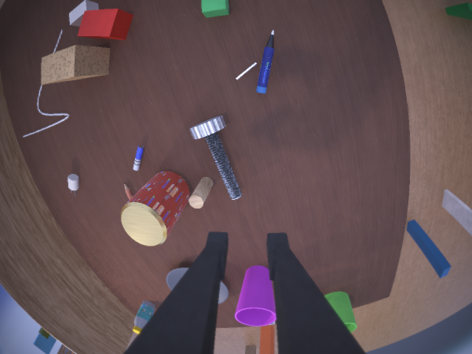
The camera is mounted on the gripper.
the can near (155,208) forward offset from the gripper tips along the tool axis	12.4 cm
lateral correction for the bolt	left
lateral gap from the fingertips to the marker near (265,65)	right by 2.2 cm
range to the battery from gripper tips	28.8 cm
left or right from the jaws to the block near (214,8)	left
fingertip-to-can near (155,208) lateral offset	left by 11.7 cm
